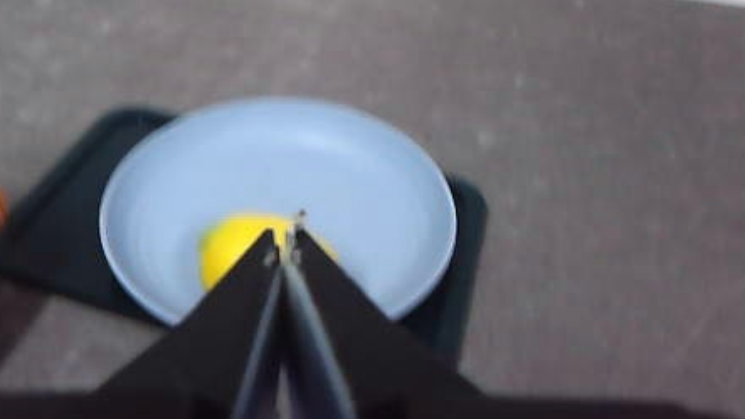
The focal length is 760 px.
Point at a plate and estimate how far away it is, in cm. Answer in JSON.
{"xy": [306, 164], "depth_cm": 48.8}
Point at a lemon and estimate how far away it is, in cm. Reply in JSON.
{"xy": [231, 241], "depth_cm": 37.3}
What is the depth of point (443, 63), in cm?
61.2
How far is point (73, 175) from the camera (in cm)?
49.2
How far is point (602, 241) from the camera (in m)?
0.46
